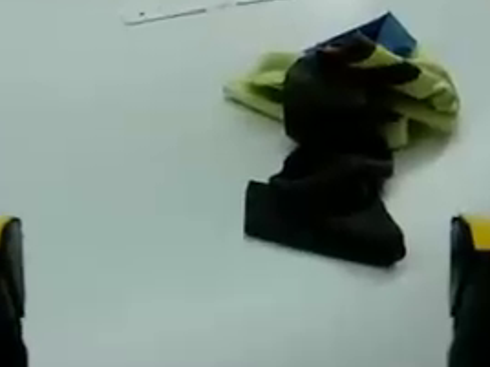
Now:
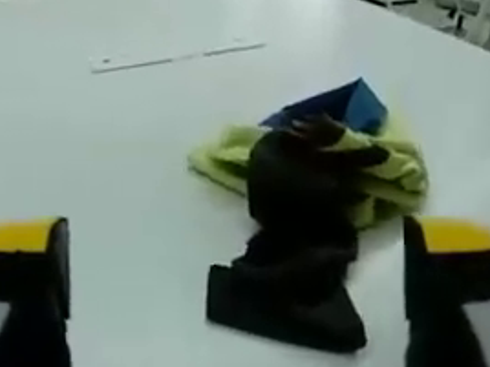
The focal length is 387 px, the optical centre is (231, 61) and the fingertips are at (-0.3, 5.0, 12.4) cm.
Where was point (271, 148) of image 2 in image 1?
[305, 69]
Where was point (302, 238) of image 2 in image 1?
[335, 146]
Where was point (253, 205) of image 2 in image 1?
[289, 126]
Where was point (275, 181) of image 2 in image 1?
[309, 98]
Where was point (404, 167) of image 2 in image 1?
[435, 86]
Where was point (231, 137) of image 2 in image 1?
[267, 63]
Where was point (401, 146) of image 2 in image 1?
[431, 67]
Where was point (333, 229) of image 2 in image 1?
[368, 143]
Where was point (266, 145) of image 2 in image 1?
[300, 67]
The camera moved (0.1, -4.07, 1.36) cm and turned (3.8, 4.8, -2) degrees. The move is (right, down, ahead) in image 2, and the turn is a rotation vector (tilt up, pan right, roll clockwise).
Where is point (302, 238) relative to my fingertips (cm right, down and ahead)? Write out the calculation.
Same point in image 1: (335, 146)
Lens distortion: too large to triangulate
Estimated depth ≈ 24.9 cm
Right of the camera ≈ 5.0 cm
Down from the camera ≈ 12.5 cm
From the fingertips = (right, down, depth) - fingertips = (5.0, 12.5, 24.9) - (-0.3, 5.0, 12.4) = (5.3, 7.5, 12.5) cm
If I closed now, would that point be between the fingertips? no
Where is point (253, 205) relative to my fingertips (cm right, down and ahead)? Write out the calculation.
Same point in image 1: (289, 126)
Lens distortion: too large to triangulate
Estimated depth ≈ 28.0 cm
Right of the camera ≈ 1.7 cm
Down from the camera ≈ 11.0 cm
From the fingertips = (right, down, depth) - fingertips = (1.7, 11.0, 28.0) - (-0.3, 5.0, 12.4) = (2.0, 6.0, 15.6) cm
If I closed now, would that point be between the fingertips? no
